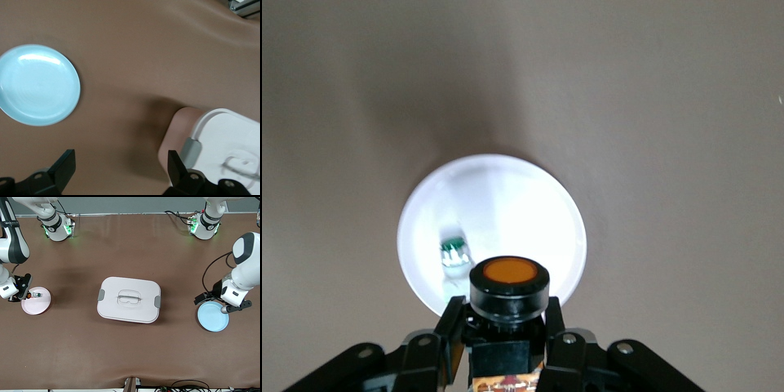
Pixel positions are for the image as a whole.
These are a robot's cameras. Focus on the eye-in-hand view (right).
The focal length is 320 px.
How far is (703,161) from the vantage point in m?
0.311

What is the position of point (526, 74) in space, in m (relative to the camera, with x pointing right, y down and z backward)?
(0.002, -0.113, -0.291)

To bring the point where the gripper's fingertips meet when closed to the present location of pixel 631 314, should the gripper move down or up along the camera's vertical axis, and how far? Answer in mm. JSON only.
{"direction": "down", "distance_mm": 69}

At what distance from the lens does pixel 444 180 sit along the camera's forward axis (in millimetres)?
302

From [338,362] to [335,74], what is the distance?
10.81 inches

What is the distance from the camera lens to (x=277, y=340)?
0.346 metres

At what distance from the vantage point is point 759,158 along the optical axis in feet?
1.020

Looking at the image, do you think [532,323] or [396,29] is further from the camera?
[396,29]

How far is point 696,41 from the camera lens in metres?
0.287

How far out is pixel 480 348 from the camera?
4.58 inches

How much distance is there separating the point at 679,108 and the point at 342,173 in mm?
333

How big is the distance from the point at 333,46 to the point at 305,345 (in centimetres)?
31.7

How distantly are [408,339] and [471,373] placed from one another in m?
0.028

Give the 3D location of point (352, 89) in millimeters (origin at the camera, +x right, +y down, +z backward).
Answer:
(-160, -100, -292)

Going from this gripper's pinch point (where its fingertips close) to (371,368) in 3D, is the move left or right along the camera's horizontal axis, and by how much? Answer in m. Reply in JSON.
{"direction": "left", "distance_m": 0.040}

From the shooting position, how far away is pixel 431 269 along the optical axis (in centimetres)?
32.2

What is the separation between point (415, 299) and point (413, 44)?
0.835 ft

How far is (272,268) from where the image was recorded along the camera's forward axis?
1.076 feet

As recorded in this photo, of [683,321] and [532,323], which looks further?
[683,321]

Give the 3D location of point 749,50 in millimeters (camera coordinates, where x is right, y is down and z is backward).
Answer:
(208, -135, -289)

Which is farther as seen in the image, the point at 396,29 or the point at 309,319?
the point at 309,319

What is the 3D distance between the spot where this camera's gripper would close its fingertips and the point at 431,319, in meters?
0.215

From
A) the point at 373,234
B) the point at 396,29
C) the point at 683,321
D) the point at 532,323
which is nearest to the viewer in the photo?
the point at 532,323

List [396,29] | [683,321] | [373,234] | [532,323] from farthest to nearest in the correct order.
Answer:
[683,321] > [373,234] > [396,29] > [532,323]

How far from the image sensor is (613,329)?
350mm

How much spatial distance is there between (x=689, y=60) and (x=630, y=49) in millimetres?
56

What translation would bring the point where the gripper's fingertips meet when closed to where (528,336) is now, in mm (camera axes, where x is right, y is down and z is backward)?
(12, -7, 45)
